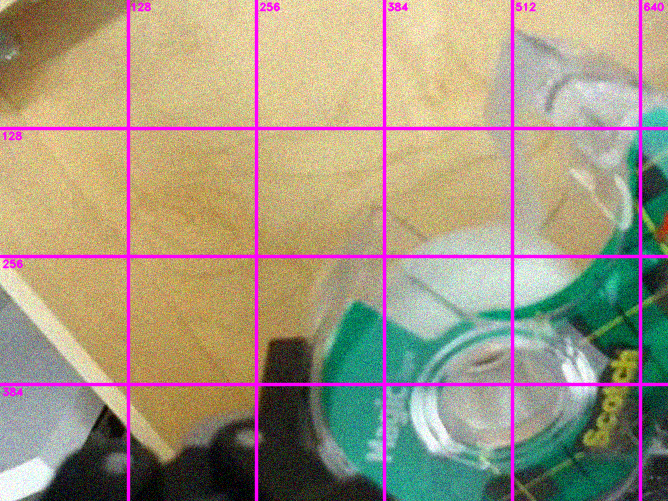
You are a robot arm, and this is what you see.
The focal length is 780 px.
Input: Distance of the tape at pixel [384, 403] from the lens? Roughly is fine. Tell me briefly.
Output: Depth: 14 cm.
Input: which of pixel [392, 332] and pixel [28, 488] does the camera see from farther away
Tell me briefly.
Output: Looks like pixel [28, 488].
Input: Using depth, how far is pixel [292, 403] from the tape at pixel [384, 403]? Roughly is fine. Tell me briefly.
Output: ~2 cm
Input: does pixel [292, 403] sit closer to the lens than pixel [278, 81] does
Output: Yes.
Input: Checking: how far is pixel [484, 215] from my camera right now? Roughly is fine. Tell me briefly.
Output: Roughly 42 cm.
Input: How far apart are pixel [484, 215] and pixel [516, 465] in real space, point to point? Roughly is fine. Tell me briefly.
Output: Estimated: 28 cm.
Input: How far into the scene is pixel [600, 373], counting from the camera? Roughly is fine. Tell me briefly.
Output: Looks like 14 cm.
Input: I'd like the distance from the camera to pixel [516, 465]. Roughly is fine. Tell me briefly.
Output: Around 15 cm.
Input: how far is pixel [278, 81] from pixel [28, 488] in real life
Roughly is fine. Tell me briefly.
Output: Estimated: 25 cm.
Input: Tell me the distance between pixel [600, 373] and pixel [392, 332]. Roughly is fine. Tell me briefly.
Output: Approximately 4 cm.
